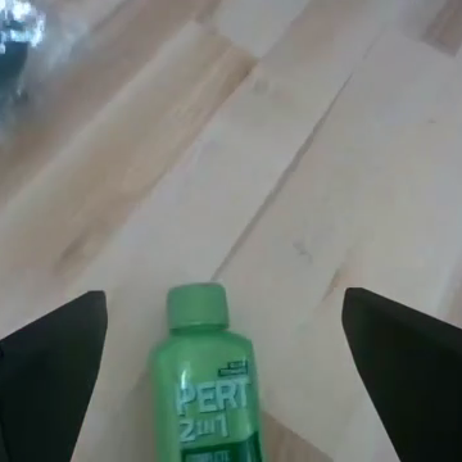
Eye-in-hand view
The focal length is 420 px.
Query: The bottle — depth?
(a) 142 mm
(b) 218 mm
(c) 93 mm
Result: (a)
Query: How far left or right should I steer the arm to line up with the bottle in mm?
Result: Left 7 mm
